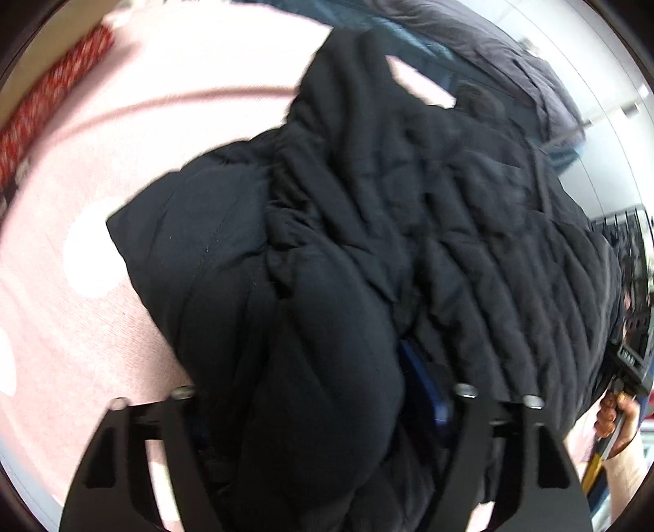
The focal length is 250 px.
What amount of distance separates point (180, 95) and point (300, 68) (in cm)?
10.5

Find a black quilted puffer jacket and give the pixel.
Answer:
(367, 228)

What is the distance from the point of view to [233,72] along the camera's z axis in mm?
149

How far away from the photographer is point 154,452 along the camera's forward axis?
10.6 cm

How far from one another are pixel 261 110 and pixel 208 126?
0.133 feet

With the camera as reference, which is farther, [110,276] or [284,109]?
[284,109]

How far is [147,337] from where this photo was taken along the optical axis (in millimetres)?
118

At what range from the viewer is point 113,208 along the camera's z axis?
0.117 metres

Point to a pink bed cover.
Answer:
(123,134)

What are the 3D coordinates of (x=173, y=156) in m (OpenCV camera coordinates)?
(-0.101, -0.080, 0.131)

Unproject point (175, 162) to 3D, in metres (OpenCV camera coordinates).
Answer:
(-0.098, -0.075, 0.131)

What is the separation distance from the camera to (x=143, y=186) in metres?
0.124

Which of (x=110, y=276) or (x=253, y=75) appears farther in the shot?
(x=253, y=75)

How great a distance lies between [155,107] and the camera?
0.129m

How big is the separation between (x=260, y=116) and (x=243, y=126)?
0.051 feet

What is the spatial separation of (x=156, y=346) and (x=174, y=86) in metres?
0.200

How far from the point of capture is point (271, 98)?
0.153 meters

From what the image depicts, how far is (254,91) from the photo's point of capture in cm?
15.1

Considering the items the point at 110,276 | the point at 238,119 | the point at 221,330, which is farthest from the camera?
the point at 238,119

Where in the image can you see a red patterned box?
(44,107)
